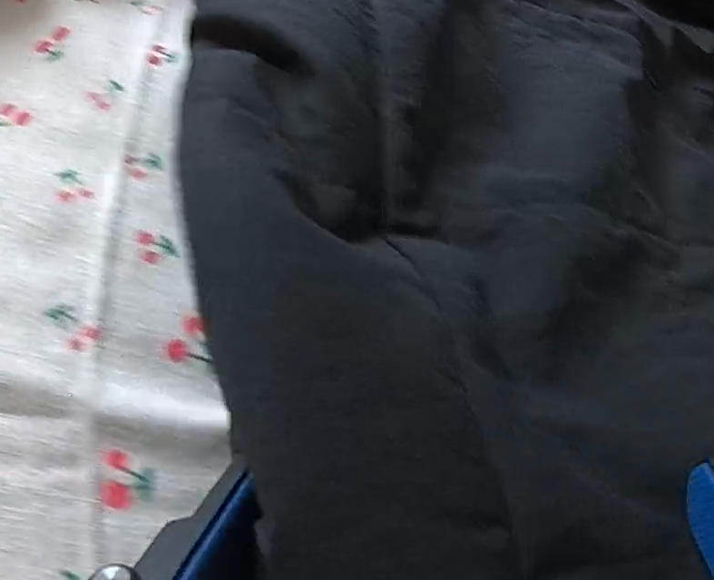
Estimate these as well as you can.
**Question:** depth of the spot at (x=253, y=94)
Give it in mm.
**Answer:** approx. 143 mm

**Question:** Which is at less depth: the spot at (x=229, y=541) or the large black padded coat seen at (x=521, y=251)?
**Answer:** the spot at (x=229, y=541)

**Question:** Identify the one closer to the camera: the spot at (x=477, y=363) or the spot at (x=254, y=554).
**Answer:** the spot at (x=254, y=554)

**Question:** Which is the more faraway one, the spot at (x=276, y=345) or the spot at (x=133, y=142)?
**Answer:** the spot at (x=133, y=142)

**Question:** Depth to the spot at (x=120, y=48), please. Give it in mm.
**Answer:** approx. 179 mm

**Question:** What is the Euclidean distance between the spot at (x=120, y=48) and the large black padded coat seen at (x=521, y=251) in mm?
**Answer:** approx. 159 mm

